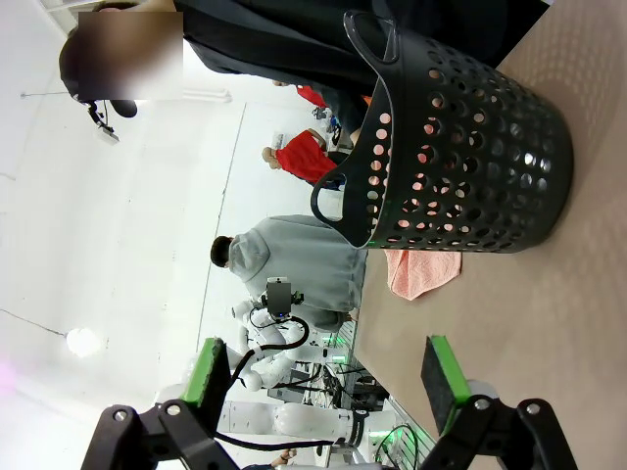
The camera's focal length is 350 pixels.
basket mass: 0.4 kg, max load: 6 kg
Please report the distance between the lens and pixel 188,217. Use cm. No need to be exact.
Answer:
455 cm.
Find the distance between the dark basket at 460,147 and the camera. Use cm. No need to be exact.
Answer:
27 cm.
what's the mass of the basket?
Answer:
0.4 kg
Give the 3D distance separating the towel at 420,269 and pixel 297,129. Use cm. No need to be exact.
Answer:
445 cm.
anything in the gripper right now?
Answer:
No, the gripper isn't holding or touching anything.
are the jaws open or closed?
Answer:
The gripper is open.
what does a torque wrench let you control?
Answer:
How tightly a fastener is turned
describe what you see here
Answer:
A dark perforated laundry basket and a pink cloth sit on a beige table, with people and white robot arms in the bright room behind.
